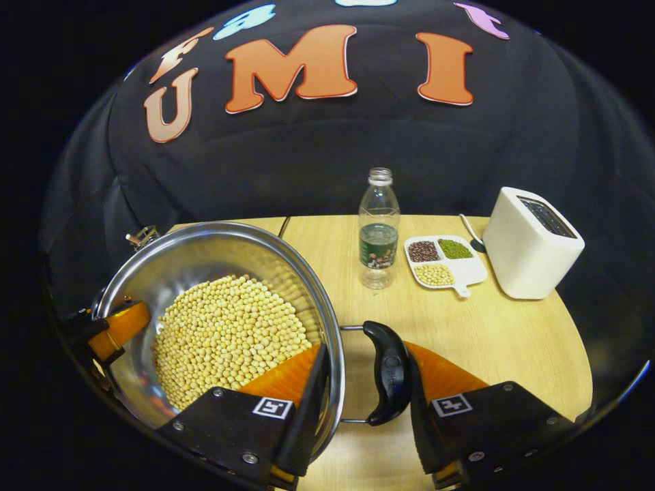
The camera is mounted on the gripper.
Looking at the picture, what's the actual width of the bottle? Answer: Something like 4.9 centimetres.
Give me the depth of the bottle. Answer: Estimated at 26.1 centimetres.
